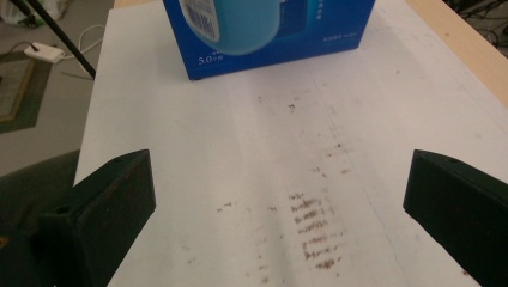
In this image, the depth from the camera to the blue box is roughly 0.31 meters.
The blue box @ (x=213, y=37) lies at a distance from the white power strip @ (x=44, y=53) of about 1.69 meters.
